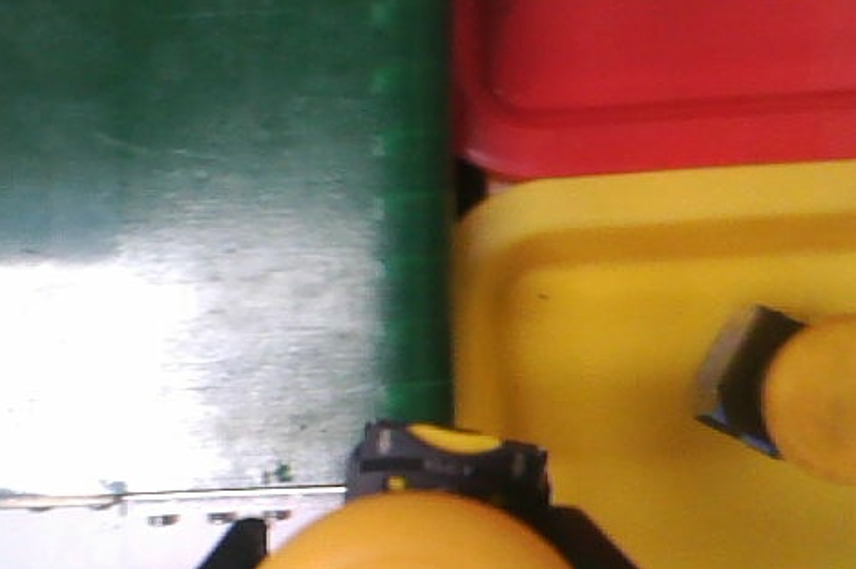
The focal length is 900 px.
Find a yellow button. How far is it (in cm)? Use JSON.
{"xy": [853, 391], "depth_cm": 19.8}
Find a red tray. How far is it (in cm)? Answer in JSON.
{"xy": [647, 44], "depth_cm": 27.1}
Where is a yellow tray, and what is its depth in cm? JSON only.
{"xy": [597, 285], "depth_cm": 27.4}
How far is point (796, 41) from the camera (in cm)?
26.9
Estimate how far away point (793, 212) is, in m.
0.24
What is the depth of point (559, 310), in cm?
27.5
